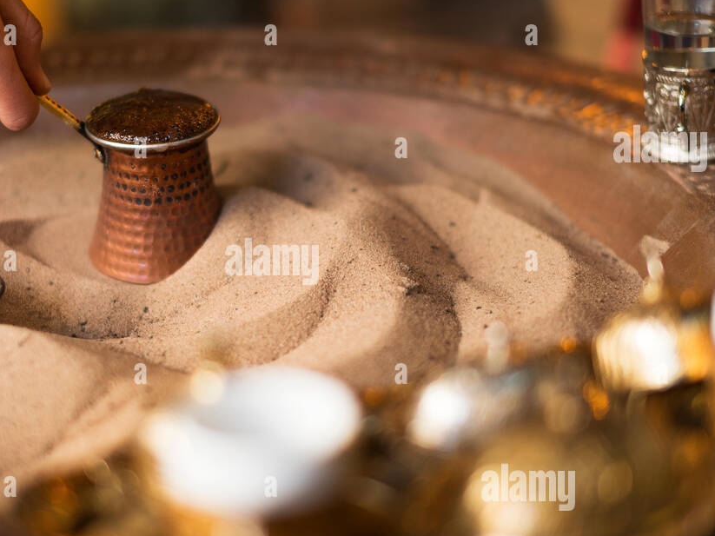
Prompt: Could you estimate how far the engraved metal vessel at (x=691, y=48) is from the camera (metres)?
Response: Roughly 0.794 metres from the viewpoint.

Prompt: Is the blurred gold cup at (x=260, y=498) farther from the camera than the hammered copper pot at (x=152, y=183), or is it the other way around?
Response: It's the hammered copper pot.

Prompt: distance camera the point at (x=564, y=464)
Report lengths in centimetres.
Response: Close to 57.6 centimetres.

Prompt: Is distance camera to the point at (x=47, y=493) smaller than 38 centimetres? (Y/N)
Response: N.

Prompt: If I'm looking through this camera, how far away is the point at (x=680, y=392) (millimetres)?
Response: Approximately 617 millimetres.

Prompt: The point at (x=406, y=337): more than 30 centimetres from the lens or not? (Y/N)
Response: Y.

